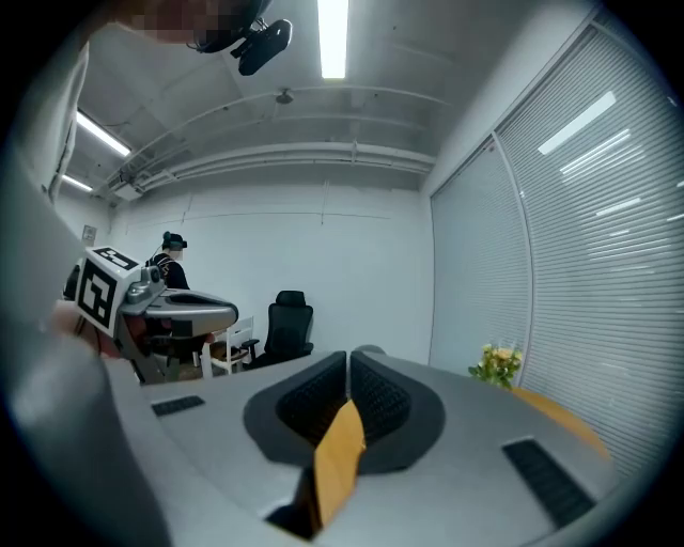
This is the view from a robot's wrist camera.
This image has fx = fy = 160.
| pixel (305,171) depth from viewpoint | 208 cm |
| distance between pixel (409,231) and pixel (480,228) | 98 cm |
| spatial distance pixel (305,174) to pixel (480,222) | 219 cm |
